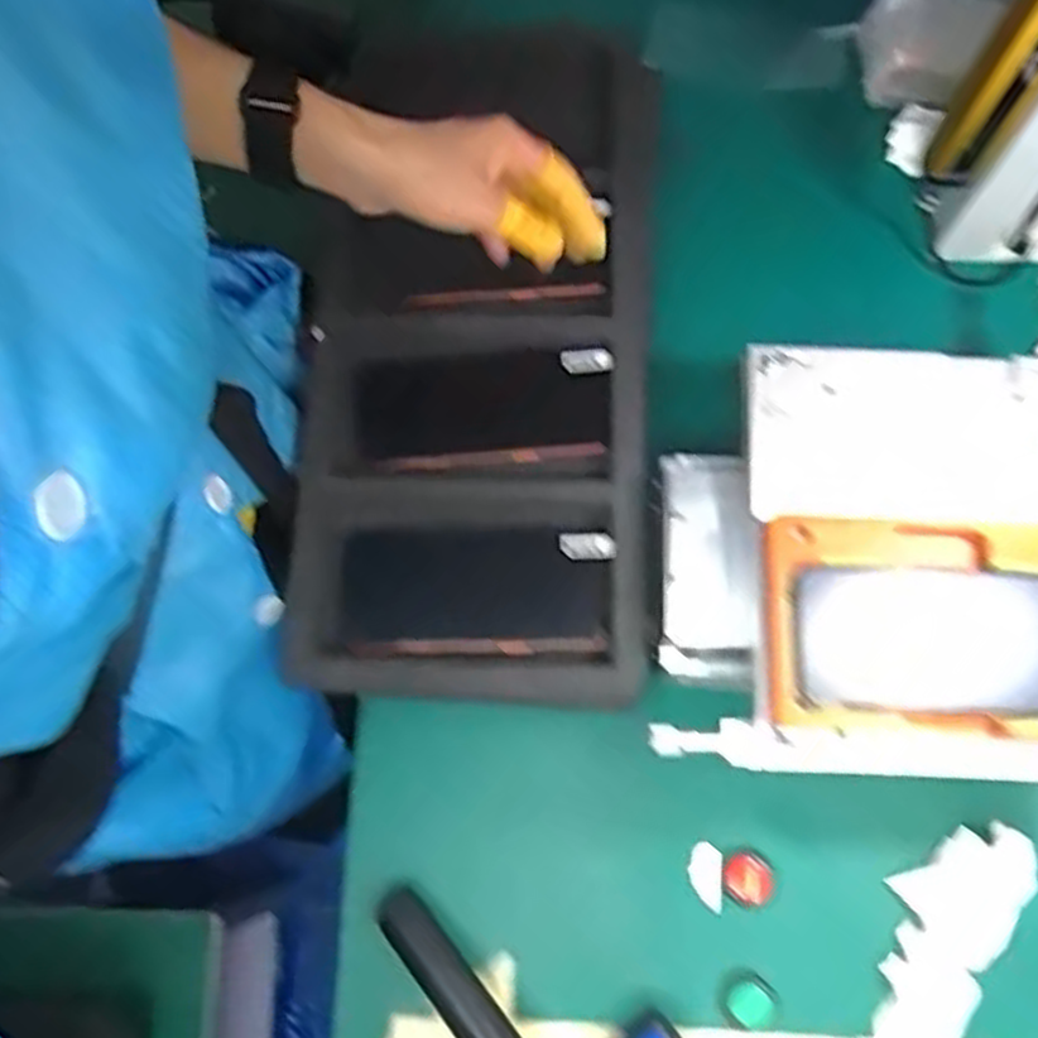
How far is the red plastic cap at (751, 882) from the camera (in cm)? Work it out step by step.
Edges: (748, 850), (748, 908)
Physical size ≈ 3.6 cm
Apparent size = 908 − 850 = 58 px
Focal length ≈ 950 px
Distance = focal length × physical size ÷ apparent size = 950 × 3.6 ÷ 58 = 59.0 cm
